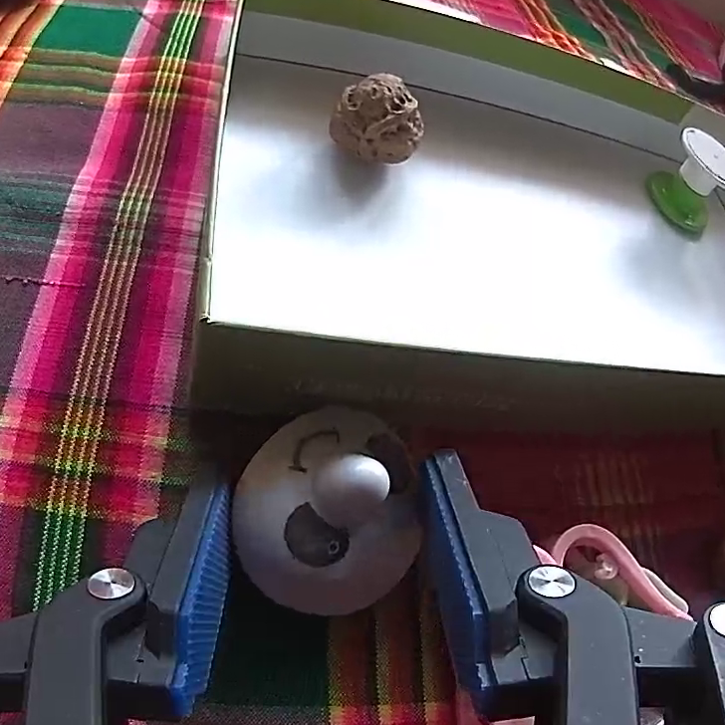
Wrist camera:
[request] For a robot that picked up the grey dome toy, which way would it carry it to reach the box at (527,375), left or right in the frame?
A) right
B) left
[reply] A) right
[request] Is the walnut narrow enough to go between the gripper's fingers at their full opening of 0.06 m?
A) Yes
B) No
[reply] A) Yes
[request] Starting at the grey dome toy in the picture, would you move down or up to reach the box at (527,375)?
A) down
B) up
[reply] B) up
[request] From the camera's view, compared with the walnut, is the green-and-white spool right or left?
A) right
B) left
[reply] A) right
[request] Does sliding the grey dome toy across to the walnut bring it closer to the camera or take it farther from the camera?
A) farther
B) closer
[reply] A) farther
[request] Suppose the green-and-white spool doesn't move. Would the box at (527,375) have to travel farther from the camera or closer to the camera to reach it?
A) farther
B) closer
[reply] A) farther
